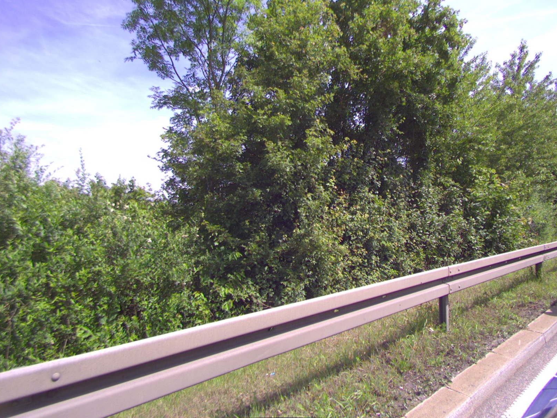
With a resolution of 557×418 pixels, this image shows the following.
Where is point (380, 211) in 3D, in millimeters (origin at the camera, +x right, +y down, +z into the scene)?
(2139, 48, 7172)

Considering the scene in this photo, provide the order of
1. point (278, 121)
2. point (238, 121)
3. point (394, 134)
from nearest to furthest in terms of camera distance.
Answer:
point (278, 121) < point (238, 121) < point (394, 134)

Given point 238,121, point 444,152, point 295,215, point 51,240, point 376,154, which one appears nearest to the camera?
point 51,240

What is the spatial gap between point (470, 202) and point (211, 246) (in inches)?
315

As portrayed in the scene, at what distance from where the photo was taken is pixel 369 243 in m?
6.81

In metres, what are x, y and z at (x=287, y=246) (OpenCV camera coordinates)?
(0.14, 0.56, 5.42)

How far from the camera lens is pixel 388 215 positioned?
7.40 metres

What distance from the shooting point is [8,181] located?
415 centimetres

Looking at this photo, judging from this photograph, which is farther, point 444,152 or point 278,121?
point 444,152

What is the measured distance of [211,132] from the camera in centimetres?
548

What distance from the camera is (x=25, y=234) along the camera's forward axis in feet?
11.3

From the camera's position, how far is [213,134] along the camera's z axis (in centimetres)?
551

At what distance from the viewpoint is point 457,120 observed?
11.1 metres

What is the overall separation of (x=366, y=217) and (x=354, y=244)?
56 centimetres

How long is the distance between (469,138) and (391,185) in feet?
17.8

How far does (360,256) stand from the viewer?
20.0 feet

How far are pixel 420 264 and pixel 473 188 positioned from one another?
12.1ft

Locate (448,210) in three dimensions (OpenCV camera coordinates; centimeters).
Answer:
(510, 3, 1024)

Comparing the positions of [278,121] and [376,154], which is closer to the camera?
[278,121]

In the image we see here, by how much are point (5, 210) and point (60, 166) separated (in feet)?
2.43

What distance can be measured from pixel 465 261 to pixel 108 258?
8.27 meters

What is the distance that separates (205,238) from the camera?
5986 mm

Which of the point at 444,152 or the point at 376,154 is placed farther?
the point at 444,152
